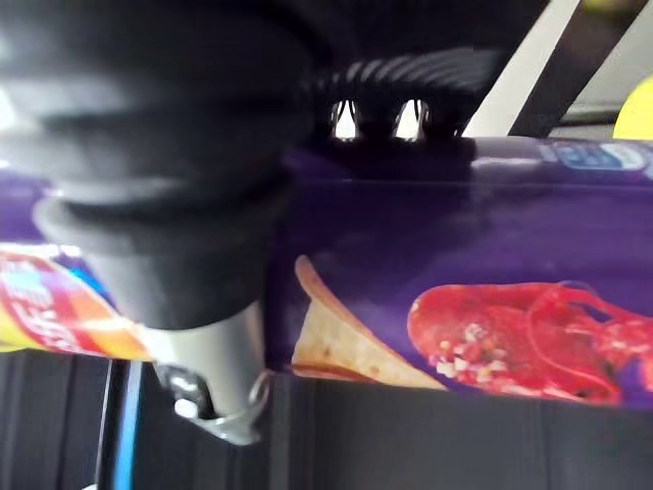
**Estimate the camera's range to pixel <305, 119>. [inches]**
2.2 inches.

**From this vantage point, how far off is pixel <638, 310>, in inches?**
2.7 inches.

**How far does pixel <410, 298> lie from the point of view of this shot, in inches?**
3.0 inches.

**Need depth of pixel <476, 65> from the camera. [inches]**
2.6 inches.

**What's the 3D distance pixel <305, 119> to pixel <585, 371>, in inches?**
3.4 inches.

